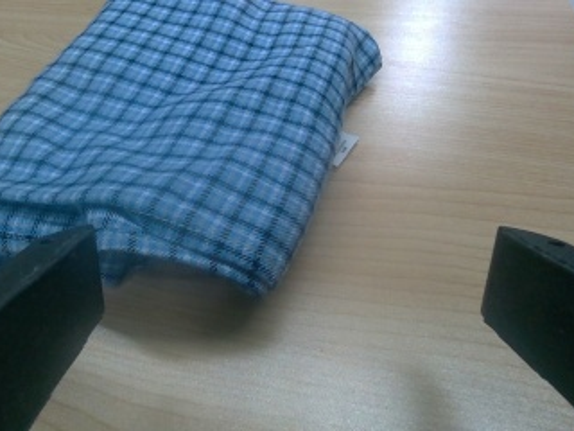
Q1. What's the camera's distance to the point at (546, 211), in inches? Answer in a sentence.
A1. The z-distance from the camera to the point at (546, 211) is 6.3 in.

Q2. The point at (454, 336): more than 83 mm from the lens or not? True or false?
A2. true

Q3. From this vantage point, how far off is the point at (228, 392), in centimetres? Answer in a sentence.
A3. Measured from the camera, the point at (228, 392) is 11.3 cm away.

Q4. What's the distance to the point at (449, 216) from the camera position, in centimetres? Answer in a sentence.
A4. Looking through the camera, the point at (449, 216) is about 15.9 cm away.

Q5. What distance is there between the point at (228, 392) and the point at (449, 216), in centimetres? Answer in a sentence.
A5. distance from the point at (228, 392) to the point at (449, 216) is roughly 10.6 cm

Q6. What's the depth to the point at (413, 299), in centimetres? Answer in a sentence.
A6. From the lens, the point at (413, 299) is about 13.5 cm away.

